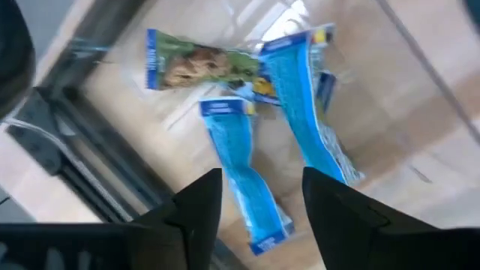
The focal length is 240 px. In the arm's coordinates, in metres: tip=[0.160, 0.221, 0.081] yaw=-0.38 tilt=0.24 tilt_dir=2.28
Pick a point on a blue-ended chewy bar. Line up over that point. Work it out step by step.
Blue-ended chewy bar: at (227, 111)
Spot straight below the gripper: (278, 135)
Offset right in the picture ≈ -0.034 m
Offset up in the picture ≈ 0.022 m
Picture right, in the arm's axes = (cos(yaw), sin(yaw)) = (cos(-0.38), sin(-0.38)) = (0.929, -0.371)
Picture up, in the arm's axes = (-sin(yaw), cos(yaw)) = (0.371, 0.929)
Move = offset right × picture right + offset up × picture up = -0.034 × (0.929, -0.371) + 0.022 × (0.371, 0.929) = (-0.023, 0.033) m
Goal = tip + move = (0.160, 0.221) + (-0.023, 0.033) = (0.137, 0.254) m
Distance to move = √((-0.023)² + 0.033²) = 0.040 m
Lined up before moving (within 0.02 m)? 0.040 ≥ 0.02, so no
